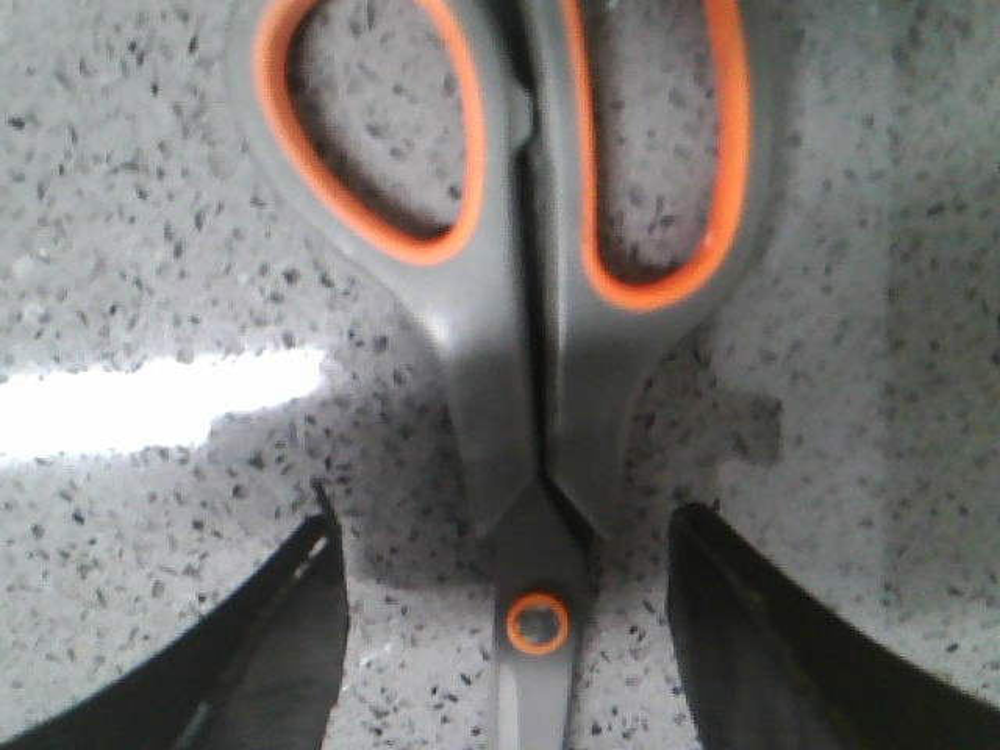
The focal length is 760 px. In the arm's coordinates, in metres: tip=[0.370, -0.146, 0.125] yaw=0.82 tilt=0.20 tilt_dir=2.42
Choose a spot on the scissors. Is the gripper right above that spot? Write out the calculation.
Scissors: at (547, 342)
Spot straight below the gripper: (509, 541)
Offset right in the image ≈ 0.007 m
Offset up in the image ≈ 0.034 m
Image right, in the arm's axes = (cos(yaw), sin(yaw)) = (cos(0.82), sin(0.82)) = (0.682, 0.731)
Image up, in the arm's axes = (-sin(yaw), cos(yaw)) = (-0.731, 0.682)
Move = offset right × image right + offset up × image up = 0.007 × (0.682, 0.731) + 0.034 × (-0.731, 0.682) = (-0.020, 0.028) m
Target = tip + move = (0.370, -0.146) + (-0.020, 0.028) = (0.350, -0.118) m
Distance to move = √((-0.020)² + 0.028²) = 0.034 m
Lined up (within 0.02 m)? 0.034 ≥ 0.02, so no
